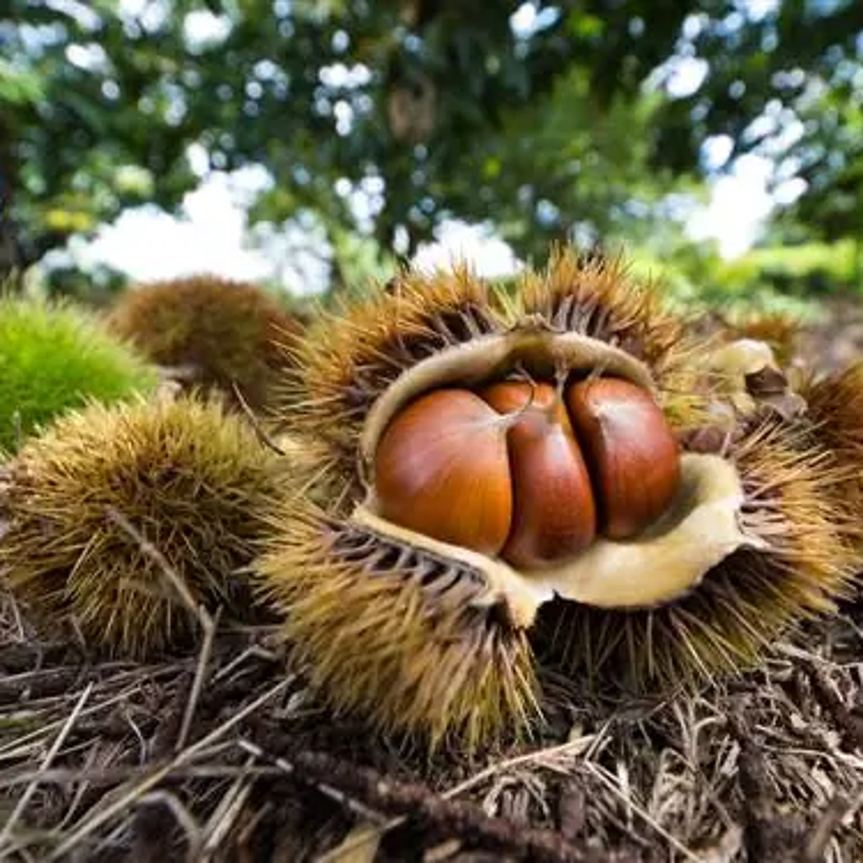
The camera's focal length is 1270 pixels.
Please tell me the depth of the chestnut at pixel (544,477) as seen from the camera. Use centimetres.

approx. 20.2 cm

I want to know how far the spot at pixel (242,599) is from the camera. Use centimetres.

approx. 23.1 cm

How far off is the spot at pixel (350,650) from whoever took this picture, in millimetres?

approx. 184 mm

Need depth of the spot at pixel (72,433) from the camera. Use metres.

approx. 0.224 m

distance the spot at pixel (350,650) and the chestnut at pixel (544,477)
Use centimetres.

approx. 4.2 cm

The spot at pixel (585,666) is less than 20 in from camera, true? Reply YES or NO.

YES

